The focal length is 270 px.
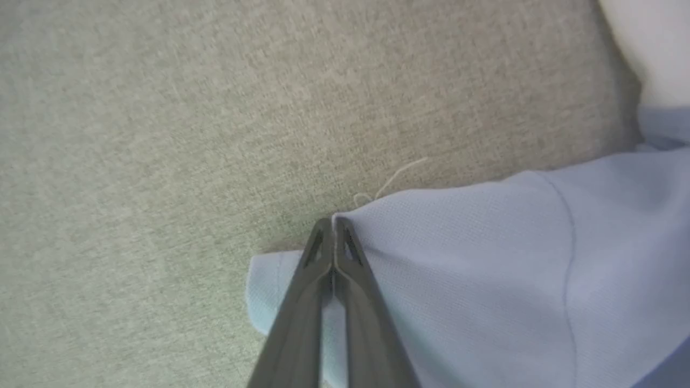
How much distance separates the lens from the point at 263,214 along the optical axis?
99 millimetres

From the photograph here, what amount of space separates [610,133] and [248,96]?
12.8 centimetres

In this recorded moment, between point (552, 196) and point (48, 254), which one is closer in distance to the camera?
point (552, 196)

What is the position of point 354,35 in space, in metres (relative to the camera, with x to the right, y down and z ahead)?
(0.004, -0.053, 0.091)

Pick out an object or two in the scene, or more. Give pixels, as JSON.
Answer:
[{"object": "loose thread", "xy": [393, 178]}]

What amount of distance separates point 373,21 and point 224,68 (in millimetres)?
55

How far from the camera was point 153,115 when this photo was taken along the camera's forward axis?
0.10 metres

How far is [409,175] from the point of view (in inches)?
3.72

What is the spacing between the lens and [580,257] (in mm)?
86

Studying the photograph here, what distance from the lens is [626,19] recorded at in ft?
0.26

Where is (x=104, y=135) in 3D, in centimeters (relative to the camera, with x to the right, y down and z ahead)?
(-9.3, -2.1, 10.1)

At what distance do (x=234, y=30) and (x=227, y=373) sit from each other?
0.446 feet

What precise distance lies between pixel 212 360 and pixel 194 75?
115 mm

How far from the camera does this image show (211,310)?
106 millimetres

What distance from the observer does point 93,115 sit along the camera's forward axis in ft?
0.33

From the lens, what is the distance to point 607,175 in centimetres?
8.5

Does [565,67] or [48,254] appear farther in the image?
[48,254]
